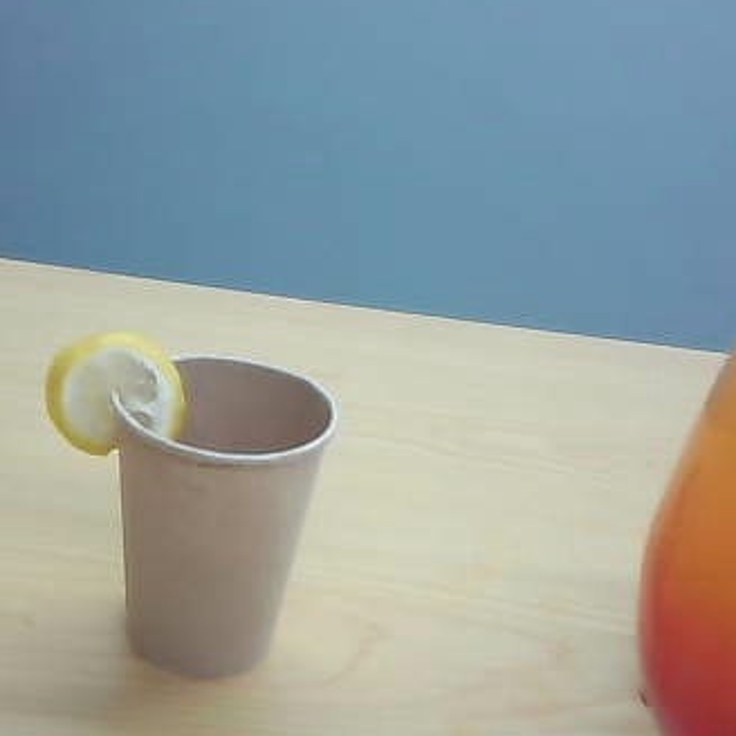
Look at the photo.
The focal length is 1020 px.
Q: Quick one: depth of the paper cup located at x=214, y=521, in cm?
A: The paper cup located at x=214, y=521 sits about 31.4 cm away.
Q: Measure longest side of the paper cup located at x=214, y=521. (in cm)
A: 11.1 cm, roughly.
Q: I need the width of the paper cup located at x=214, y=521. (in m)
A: Around 0.060 m, I'd say.
